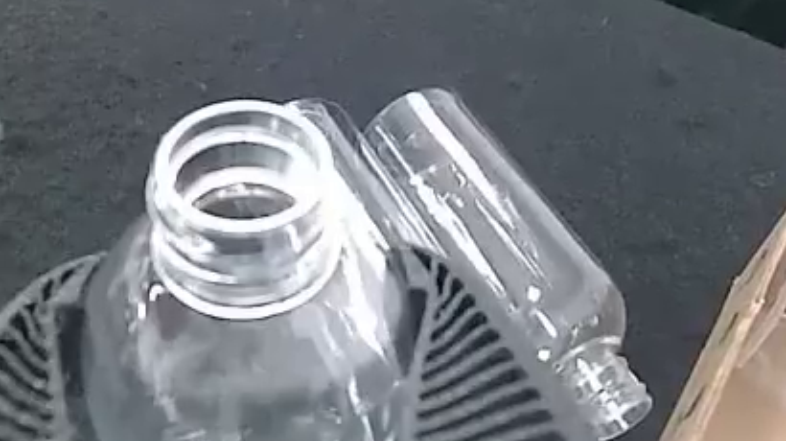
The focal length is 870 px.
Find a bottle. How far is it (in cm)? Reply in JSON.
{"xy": [246, 303], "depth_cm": 10.4}
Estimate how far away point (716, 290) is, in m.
0.27
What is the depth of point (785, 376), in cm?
24.6
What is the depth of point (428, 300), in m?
0.11
